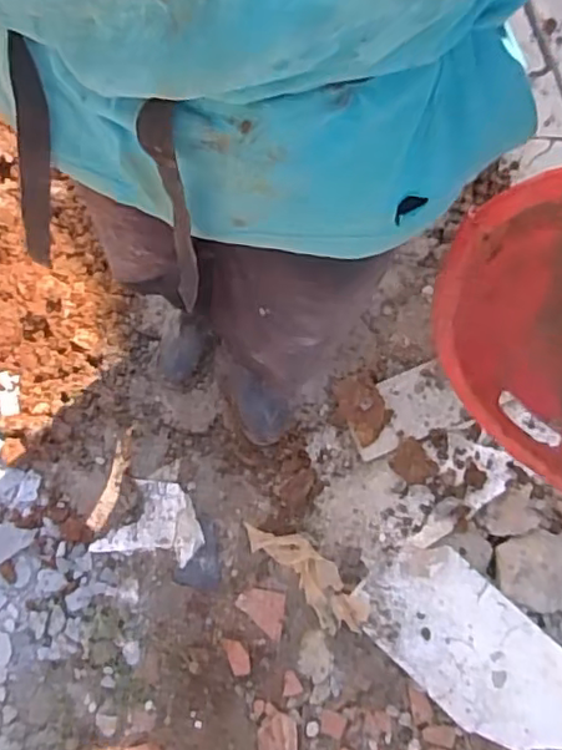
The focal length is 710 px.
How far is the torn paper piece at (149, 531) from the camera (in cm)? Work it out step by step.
Edges: (89, 546), (203, 546)
Physical size ≈ 19.1 cm
Size in the image = 203 - 89 = 114 px
Distance from the camera = focal length × physical size / size in the image = 710 × 19.1 / 114 = 119.0 cm
